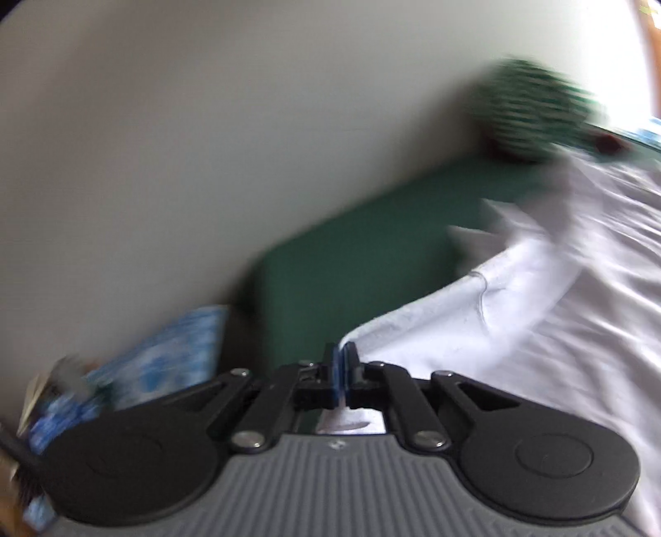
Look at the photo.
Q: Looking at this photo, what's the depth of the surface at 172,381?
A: 37.7 centimetres
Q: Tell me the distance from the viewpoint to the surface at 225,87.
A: 38.8 centimetres
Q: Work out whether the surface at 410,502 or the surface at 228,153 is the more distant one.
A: the surface at 228,153
